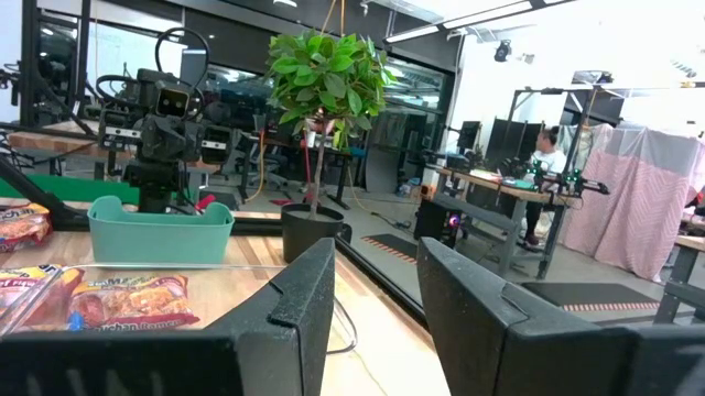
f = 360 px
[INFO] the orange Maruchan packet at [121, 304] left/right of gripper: Left.
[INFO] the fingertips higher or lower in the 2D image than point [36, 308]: Higher.
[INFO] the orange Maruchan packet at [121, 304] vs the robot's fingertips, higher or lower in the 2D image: Lower.
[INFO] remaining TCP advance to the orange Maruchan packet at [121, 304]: 22 centimeters.
